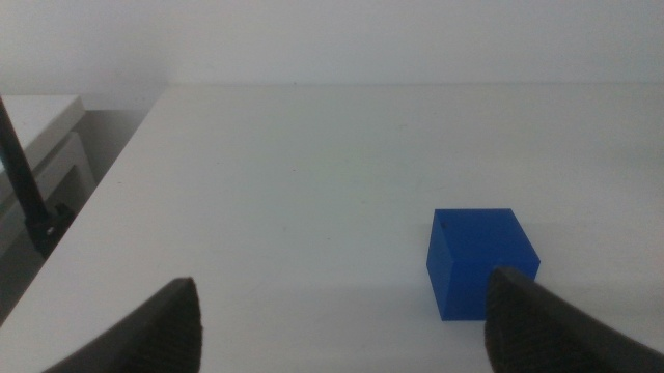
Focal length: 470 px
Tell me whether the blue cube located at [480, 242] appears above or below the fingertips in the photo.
The blue cube located at [480, 242] appears above the fingertips in the photo.
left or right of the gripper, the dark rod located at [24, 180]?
Left!
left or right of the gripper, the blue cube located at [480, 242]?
Right!
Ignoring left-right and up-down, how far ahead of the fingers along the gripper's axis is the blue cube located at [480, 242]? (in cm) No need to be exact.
Approximately 15 cm.
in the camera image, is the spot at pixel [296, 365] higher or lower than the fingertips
In the camera image, the spot at pixel [296, 365] appears lower than the fingertips.
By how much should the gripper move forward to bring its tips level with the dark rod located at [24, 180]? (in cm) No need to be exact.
30 cm in the pointing direction.
